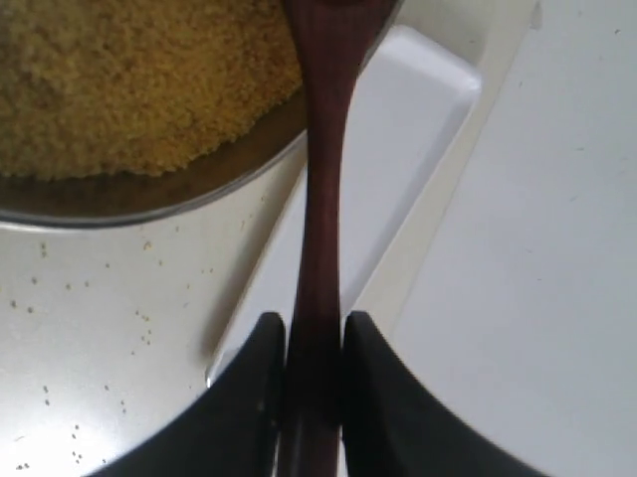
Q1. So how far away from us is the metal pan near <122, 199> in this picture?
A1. ~10.8 centimeters

